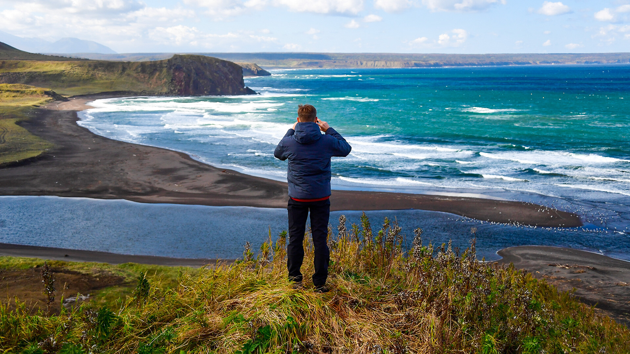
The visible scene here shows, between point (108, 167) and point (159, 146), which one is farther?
point (159, 146)

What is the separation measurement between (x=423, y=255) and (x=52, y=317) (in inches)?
167

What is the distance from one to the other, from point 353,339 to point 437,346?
794 millimetres

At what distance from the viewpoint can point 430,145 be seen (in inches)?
1169

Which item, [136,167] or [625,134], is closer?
[136,167]

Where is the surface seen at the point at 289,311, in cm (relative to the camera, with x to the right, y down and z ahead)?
(-26, 135, 423)

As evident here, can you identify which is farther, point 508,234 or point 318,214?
point 508,234

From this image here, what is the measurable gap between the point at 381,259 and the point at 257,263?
1.74 m

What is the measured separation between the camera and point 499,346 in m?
4.16

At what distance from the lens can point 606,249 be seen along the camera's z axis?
1255 cm

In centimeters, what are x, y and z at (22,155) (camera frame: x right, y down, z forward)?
(-1588, -117, 2284)

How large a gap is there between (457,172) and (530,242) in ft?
29.0

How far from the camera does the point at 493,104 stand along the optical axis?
5884 cm

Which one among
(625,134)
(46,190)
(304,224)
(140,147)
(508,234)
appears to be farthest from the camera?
(625,134)

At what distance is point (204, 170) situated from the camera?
21.3 metres

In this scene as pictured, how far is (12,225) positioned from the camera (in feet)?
44.1

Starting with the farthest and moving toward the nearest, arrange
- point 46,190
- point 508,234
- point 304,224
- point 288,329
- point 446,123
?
point 446,123 > point 46,190 > point 508,234 > point 304,224 > point 288,329

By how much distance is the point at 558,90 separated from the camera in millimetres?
78188

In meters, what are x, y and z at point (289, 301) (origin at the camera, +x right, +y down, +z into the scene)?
(-0.27, 1.29, 4.35)

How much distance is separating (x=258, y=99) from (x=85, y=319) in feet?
222

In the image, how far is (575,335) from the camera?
4547mm

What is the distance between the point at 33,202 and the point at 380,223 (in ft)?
43.0

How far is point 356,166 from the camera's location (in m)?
23.4
